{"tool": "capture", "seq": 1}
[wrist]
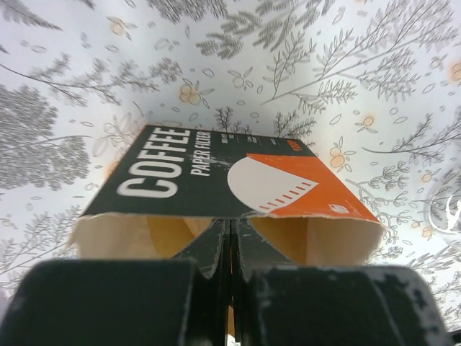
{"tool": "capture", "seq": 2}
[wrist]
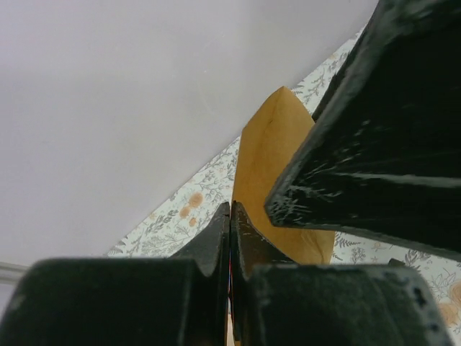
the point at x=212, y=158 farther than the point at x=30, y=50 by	12.4 inches
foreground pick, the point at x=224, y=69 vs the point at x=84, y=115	the point at x=84, y=115
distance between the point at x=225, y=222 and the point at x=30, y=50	18.8 inches
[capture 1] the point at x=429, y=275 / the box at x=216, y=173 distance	12.4 inches
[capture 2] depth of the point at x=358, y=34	27.5 inches
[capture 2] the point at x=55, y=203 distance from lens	23.3 inches
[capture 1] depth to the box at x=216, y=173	6.2 inches
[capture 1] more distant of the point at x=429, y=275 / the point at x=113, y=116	the point at x=429, y=275
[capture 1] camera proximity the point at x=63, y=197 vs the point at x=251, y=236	the point at x=251, y=236
